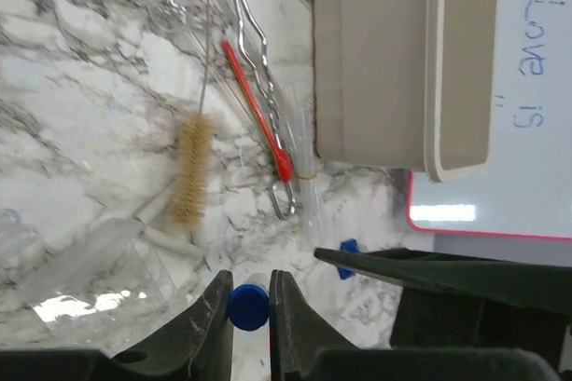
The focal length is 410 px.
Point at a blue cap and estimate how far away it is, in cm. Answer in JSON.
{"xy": [247, 302], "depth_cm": 12.2}
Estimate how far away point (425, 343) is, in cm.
22.0
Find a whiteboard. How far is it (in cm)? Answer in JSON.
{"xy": [525, 199], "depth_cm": 63.2}
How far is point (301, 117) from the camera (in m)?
0.390
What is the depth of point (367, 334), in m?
0.619
